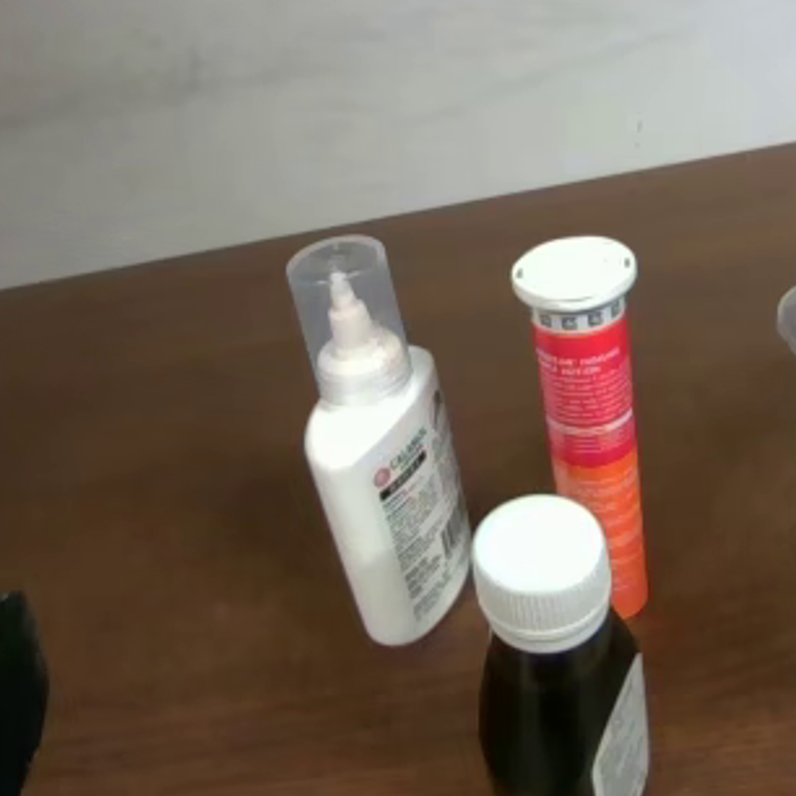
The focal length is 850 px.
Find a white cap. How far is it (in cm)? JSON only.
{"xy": [539, 539], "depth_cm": 18.4}
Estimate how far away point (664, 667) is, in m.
0.276
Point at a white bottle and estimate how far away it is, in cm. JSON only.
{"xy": [378, 433], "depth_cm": 25.4}
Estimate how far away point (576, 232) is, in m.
0.554
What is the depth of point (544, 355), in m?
0.237
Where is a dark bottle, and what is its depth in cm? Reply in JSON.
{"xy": [563, 695], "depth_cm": 18.3}
